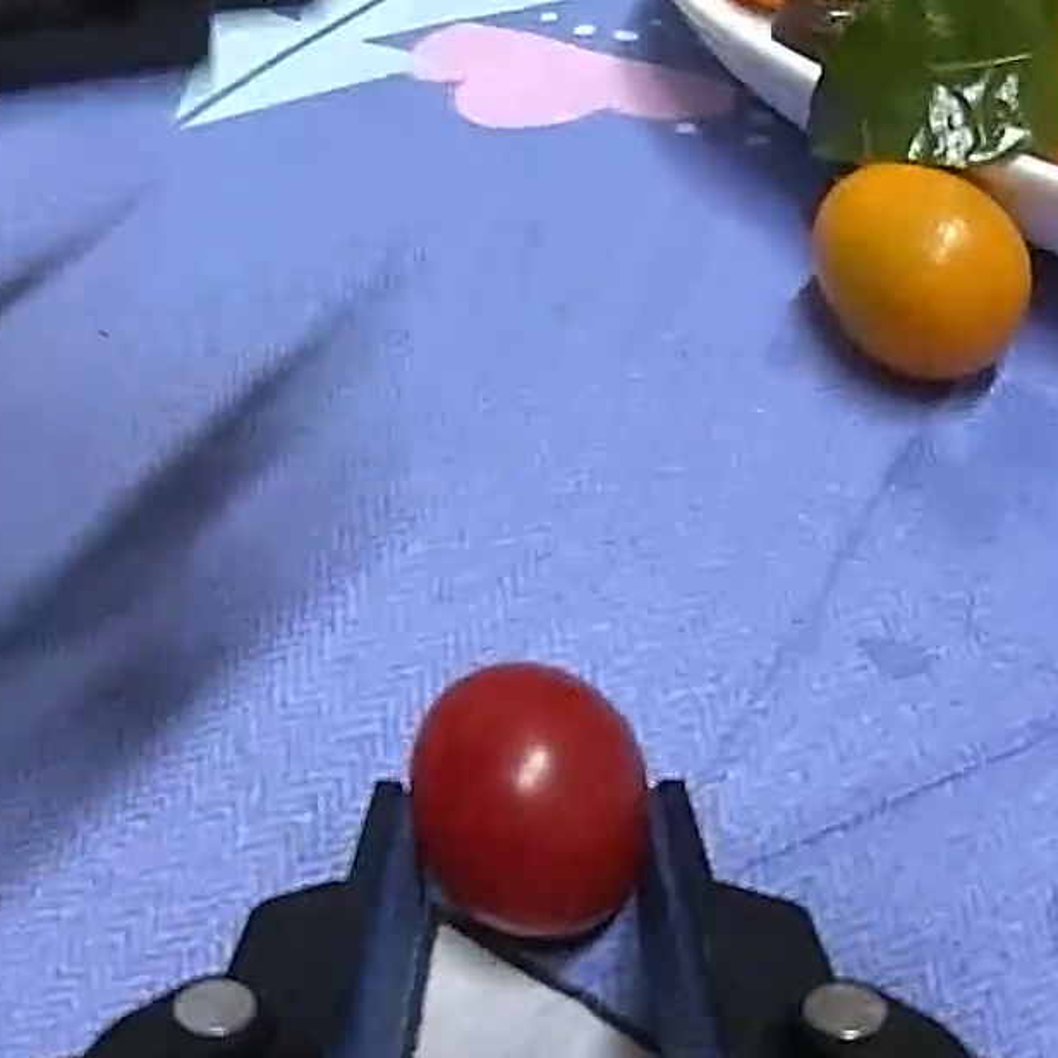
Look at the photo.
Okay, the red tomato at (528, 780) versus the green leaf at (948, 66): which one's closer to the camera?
the red tomato

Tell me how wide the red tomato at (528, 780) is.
about 2.6cm

